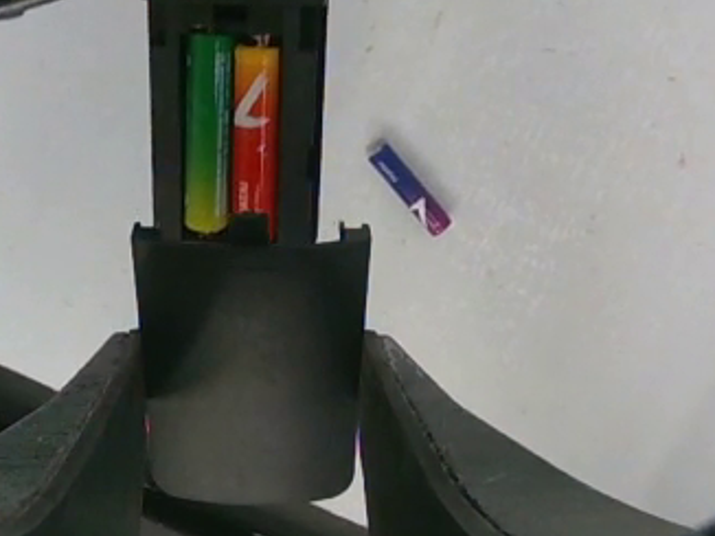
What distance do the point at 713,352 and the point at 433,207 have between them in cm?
13.5

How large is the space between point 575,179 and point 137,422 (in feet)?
0.919

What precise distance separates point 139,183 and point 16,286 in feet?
0.257

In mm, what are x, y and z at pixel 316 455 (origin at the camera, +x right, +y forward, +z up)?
(-8, 154, -33)

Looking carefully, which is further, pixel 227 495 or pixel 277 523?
pixel 277 523

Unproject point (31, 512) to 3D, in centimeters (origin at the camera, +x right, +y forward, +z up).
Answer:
(-2.8, 7.1, -2.1)

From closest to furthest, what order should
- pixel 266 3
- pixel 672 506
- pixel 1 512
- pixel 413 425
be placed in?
pixel 1 512 → pixel 413 425 → pixel 266 3 → pixel 672 506

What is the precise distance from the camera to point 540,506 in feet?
0.251

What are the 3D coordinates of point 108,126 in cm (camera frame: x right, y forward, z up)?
(-10.7, 36.0, 6.1)

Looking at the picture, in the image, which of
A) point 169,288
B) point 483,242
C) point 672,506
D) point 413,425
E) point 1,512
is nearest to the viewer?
point 1,512

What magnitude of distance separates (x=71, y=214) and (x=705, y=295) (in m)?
0.273

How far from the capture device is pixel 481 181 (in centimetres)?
36.2

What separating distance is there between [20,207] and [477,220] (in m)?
0.200

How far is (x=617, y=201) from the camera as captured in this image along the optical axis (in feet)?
1.192

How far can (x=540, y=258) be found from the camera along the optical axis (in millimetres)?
371

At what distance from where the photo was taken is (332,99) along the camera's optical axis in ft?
1.164

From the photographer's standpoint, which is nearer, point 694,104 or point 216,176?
point 216,176

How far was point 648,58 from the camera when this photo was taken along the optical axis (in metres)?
0.347

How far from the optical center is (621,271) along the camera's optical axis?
37.1 centimetres

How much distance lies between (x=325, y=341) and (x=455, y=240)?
0.232 m

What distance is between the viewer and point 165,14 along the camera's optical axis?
17.0 cm

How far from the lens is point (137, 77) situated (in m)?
0.354

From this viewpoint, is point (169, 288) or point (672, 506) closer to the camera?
point (169, 288)
